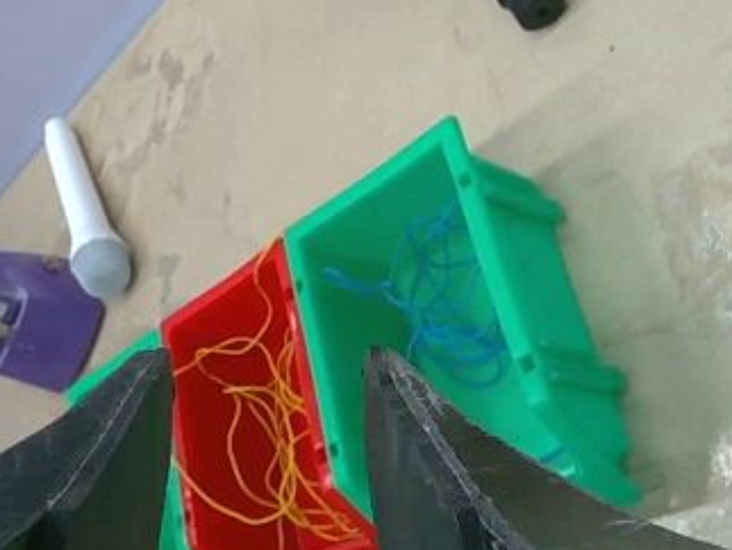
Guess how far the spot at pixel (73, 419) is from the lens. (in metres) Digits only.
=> 0.106
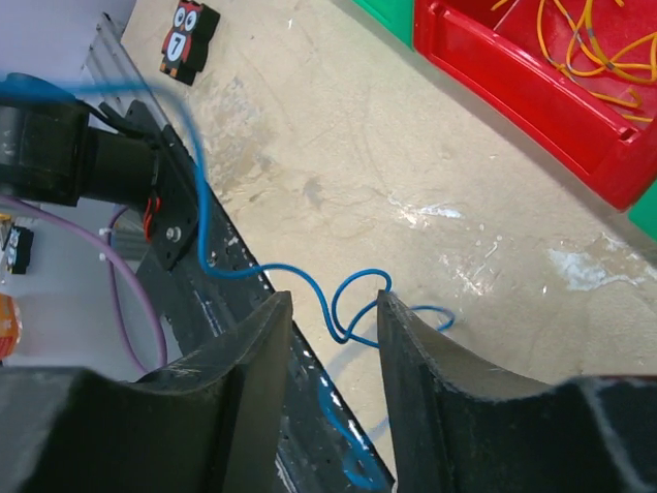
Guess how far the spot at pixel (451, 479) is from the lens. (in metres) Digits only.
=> 0.062
